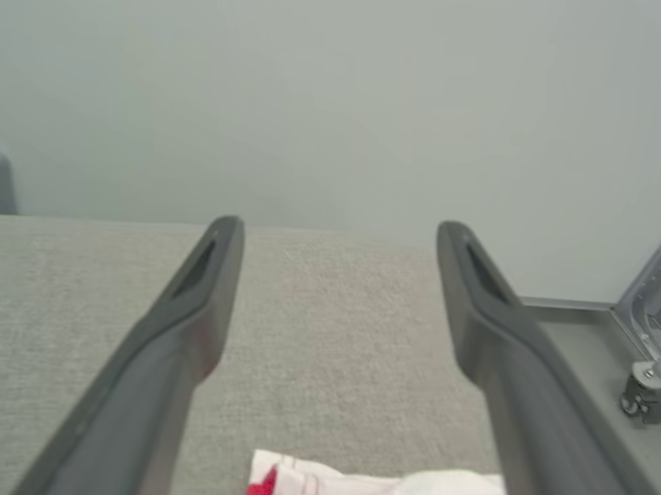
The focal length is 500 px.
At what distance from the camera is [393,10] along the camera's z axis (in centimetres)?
49.3

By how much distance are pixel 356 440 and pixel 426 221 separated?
47.6cm

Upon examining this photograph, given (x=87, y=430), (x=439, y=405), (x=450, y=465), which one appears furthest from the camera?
(x=439, y=405)

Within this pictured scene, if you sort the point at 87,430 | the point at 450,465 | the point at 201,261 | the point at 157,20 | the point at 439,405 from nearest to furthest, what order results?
the point at 87,430
the point at 201,261
the point at 450,465
the point at 439,405
the point at 157,20

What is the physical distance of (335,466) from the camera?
0.720ft

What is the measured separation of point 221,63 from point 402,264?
0.990 feet

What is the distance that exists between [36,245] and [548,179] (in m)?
0.607

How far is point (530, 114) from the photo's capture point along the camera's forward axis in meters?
0.596

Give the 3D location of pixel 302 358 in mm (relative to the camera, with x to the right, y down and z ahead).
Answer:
(-15, 56, 260)

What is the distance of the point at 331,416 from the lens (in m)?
0.238

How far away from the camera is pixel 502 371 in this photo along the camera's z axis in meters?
0.076

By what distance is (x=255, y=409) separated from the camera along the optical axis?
0.231 metres

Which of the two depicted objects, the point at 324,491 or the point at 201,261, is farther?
the point at 324,491

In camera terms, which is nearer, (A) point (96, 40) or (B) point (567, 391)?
(B) point (567, 391)

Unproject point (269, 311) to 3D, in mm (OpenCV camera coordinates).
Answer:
(-34, 35, 282)

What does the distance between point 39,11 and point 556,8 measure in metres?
0.529

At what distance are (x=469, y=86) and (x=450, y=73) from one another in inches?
1.21

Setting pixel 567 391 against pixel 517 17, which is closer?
pixel 567 391

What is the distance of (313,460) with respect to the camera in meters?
0.219

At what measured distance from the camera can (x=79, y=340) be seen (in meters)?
0.240

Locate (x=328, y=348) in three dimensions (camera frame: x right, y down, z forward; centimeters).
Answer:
(-0.1, 5.3, 27.0)

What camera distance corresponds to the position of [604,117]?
0.615 meters

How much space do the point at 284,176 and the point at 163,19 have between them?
0.707 ft
